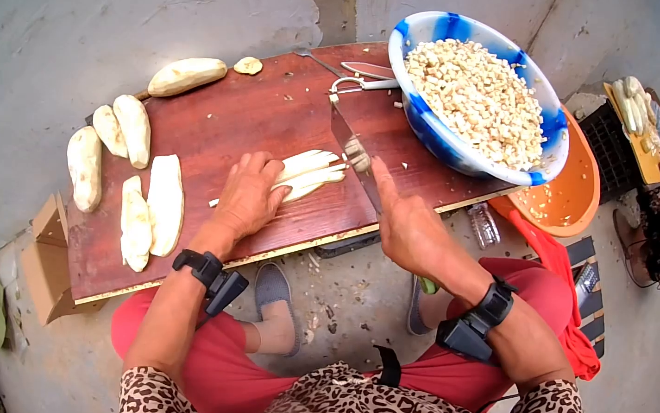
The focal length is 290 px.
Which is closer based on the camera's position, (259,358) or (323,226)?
(323,226)

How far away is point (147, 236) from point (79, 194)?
0.19 metres

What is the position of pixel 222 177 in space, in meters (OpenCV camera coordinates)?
(-0.181, -0.052, 0.462)

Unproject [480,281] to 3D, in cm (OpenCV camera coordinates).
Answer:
(15.8, 7.3, 25.8)

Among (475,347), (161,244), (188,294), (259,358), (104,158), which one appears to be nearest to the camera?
(475,347)

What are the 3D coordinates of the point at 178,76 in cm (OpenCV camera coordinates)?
(-28.3, -26.3, 45.5)

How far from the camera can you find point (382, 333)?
0.66m

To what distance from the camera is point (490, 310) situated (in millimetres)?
247

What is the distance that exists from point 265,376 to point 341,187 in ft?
1.06

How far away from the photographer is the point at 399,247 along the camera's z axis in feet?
0.96

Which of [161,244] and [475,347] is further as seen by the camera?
[161,244]

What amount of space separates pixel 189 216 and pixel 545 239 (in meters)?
0.70

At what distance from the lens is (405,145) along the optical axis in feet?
1.62

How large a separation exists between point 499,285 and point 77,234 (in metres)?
0.72

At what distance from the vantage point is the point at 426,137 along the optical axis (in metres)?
0.45

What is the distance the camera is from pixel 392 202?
11.92 inches

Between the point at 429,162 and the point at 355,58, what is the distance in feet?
0.89

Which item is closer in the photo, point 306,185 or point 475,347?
point 475,347

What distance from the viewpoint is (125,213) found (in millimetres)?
412

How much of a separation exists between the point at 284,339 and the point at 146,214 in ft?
1.24

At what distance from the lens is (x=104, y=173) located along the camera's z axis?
452mm

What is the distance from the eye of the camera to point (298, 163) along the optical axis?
1.493 feet

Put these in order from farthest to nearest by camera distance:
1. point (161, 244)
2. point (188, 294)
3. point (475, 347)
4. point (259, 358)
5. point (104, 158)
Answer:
point (259, 358)
point (104, 158)
point (161, 244)
point (188, 294)
point (475, 347)
